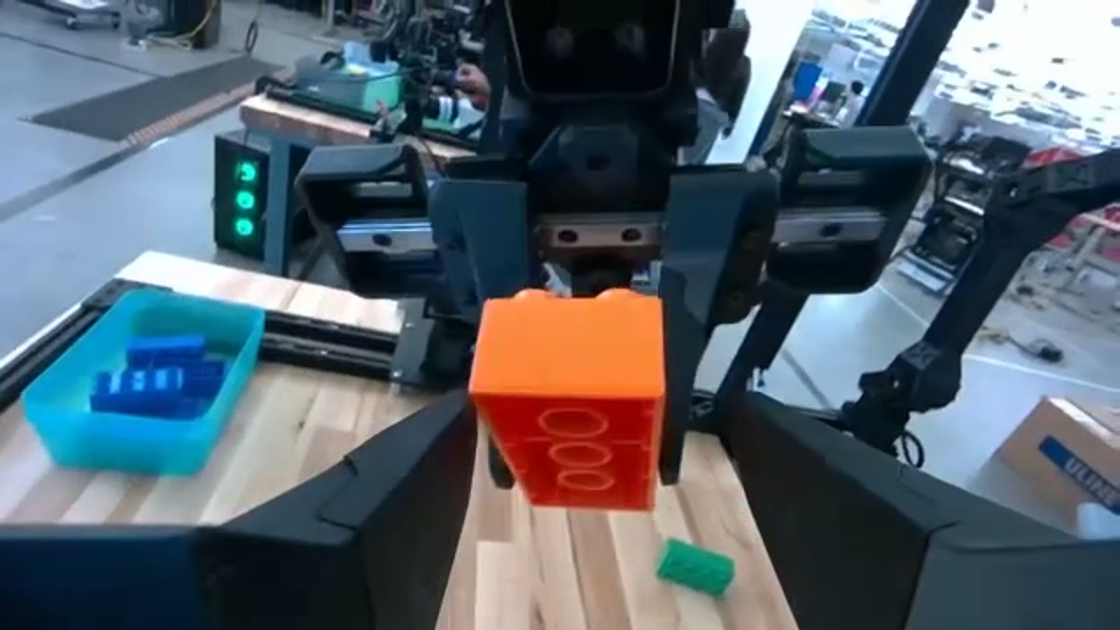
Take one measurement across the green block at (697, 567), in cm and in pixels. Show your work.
Actual span ≈ 7.0 cm
Endpoints: (660, 555), (733, 580)
Span in the image = √((733 - 660)² + (580 - 555)²) = 77 px
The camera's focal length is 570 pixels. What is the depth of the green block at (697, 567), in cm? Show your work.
Distance = focal length × actual span / span in the image = 570 × 7.0 / 77 = 51.8 cm
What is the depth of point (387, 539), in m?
0.06
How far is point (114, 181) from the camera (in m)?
2.67
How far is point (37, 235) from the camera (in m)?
2.15
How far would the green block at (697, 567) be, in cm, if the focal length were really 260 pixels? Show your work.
Distance = focal length × actual span / span in the image = 260 × 7.0 / 77 = 23.6 cm
